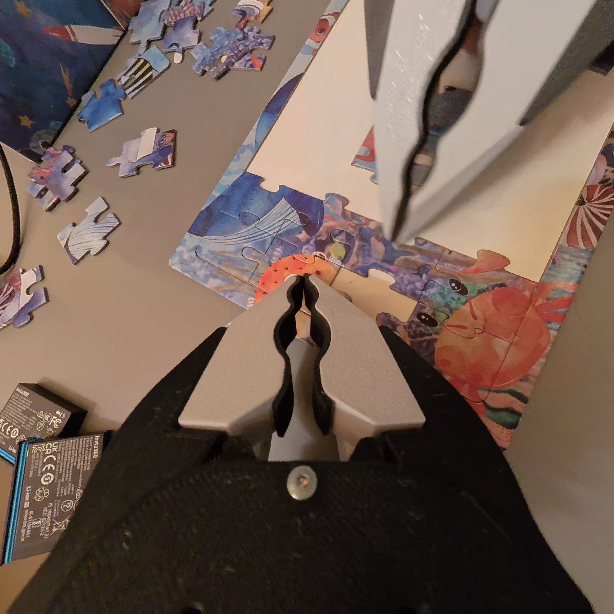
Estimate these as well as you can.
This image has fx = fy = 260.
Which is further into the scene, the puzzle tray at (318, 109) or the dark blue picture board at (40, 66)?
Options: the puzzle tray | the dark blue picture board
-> the dark blue picture board
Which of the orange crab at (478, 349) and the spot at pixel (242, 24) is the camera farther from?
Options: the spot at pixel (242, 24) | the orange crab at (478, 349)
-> the spot at pixel (242, 24)
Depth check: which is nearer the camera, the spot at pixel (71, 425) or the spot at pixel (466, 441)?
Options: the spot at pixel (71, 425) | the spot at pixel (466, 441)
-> the spot at pixel (466, 441)
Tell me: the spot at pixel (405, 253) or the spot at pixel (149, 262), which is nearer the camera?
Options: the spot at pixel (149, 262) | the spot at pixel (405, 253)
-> the spot at pixel (405, 253)
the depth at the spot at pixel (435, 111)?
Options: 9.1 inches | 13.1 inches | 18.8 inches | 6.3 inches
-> 6.3 inches
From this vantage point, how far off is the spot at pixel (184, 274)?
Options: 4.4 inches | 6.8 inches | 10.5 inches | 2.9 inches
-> 6.8 inches
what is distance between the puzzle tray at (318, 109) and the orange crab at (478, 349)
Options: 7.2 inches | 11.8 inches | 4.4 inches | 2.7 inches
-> 7.2 inches
